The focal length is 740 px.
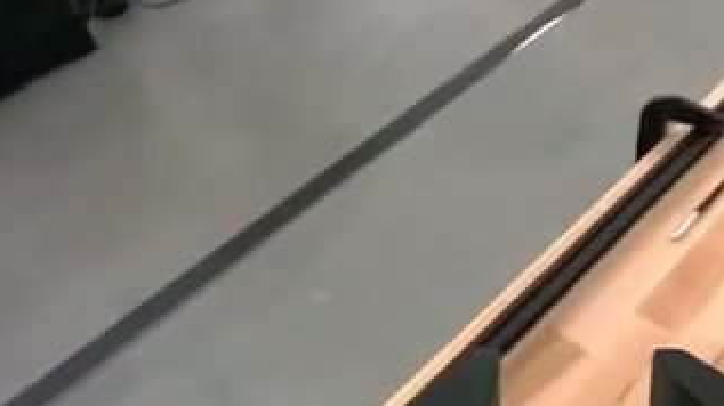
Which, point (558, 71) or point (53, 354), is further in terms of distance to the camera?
point (558, 71)

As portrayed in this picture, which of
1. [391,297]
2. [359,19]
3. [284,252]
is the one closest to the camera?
[391,297]

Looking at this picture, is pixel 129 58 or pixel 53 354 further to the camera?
pixel 129 58

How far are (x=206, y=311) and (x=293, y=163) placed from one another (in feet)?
1.652

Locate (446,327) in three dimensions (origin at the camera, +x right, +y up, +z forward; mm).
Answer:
(189, -275, 1618)

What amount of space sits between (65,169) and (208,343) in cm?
86.4

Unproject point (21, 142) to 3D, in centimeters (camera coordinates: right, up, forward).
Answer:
(-99.5, 17.4, 247.6)

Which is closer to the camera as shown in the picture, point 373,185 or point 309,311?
point 309,311

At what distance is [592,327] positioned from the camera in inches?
21.97

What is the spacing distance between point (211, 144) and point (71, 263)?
49.2cm

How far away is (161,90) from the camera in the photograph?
252.0cm

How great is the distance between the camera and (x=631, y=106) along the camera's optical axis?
1976 mm

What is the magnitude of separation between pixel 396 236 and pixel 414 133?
381 millimetres

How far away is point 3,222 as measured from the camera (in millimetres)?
2234

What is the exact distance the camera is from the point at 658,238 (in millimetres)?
603

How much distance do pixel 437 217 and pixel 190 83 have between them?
1050 mm

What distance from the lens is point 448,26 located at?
7.988 feet

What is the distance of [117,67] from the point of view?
2.669 m

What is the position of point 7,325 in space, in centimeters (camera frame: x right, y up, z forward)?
(-83.0, -29.9, 195.7)

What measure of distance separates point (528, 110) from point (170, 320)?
1.079 meters

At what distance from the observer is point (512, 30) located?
234.1 cm

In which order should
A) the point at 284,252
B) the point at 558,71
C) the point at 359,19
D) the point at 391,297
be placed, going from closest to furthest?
the point at 391,297, the point at 284,252, the point at 558,71, the point at 359,19

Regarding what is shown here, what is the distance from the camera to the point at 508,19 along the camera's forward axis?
238.8 cm
